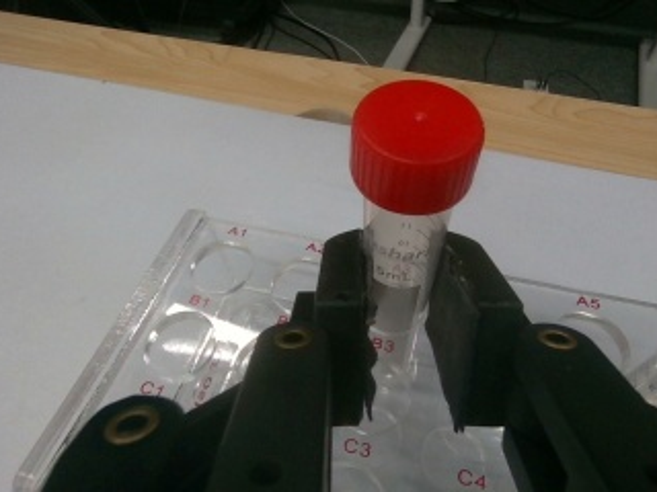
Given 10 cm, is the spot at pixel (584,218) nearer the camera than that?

No

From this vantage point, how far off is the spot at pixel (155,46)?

Approx. 38.1 cm

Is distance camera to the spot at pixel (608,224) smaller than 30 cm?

Yes

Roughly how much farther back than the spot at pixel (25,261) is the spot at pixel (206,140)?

Approx. 4.6 cm

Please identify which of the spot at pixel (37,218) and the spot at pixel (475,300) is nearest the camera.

The spot at pixel (475,300)

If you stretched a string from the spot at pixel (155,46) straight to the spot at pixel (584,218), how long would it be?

Approx. 35.5 cm

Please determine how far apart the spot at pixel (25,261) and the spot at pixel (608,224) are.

Approx. 28.3 cm

